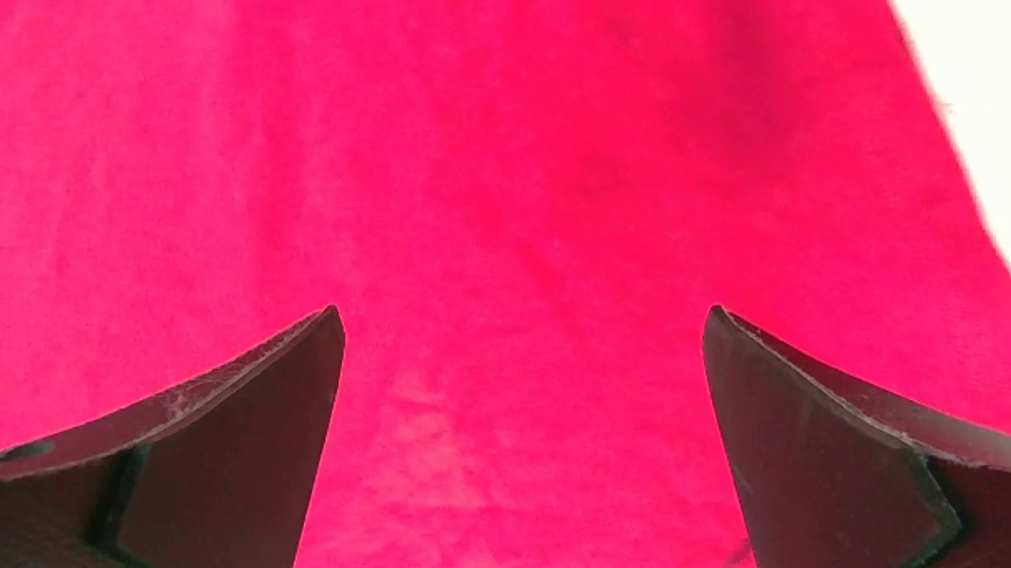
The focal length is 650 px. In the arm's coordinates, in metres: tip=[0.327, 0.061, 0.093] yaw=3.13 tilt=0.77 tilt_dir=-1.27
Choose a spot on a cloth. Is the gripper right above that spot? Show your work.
Cloth: at (525, 102)
Spot straight below the gripper: (587, 266)
Gap right in the image ≈ -0.021 m
Gap up in the image ≈ 0.056 m
Image right, in the arm's axes = (cos(yaw), sin(yaw)) = (cos(3.13), sin(3.13)) = (-1.000, 0.012)
Image up, in the arm's axes = (-sin(yaw), cos(yaw)) = (-0.012, -1.000)
Move = gap right × image right + gap up × image up = -0.021 × (-1.000, 0.012) + 0.056 × (-0.012, -1.000) = (0.020, -0.056) m
Goal = tip + move = (0.327, 0.061) + (0.020, -0.056) = (0.347, 0.005) m
Length of the move = √(0.020² + (-0.056)²) = 0.059 m
Lined up (within 0.02 m)? 0.059 ≥ 0.02, so no
